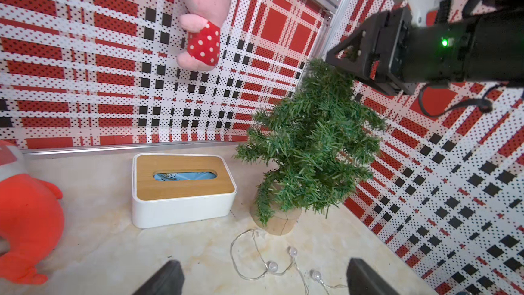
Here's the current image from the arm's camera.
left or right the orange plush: left
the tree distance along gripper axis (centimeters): 19.7
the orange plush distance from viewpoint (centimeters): 24.9
